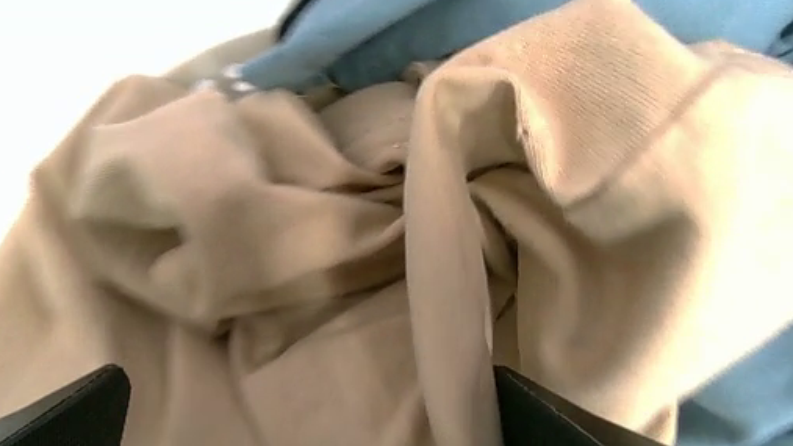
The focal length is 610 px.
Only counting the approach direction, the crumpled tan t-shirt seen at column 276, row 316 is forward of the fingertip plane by 23 mm.
